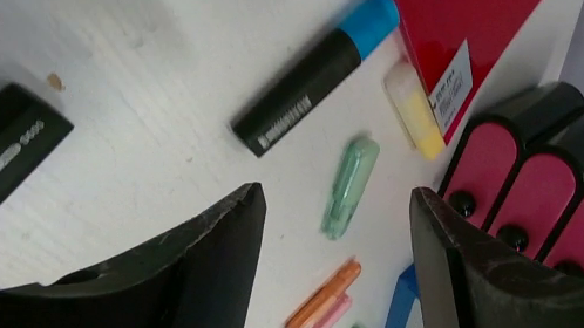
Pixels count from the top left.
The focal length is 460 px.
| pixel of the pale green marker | (x=351, y=188) |
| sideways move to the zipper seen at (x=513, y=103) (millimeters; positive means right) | not in view |
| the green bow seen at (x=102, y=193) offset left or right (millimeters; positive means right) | green bow not visible |
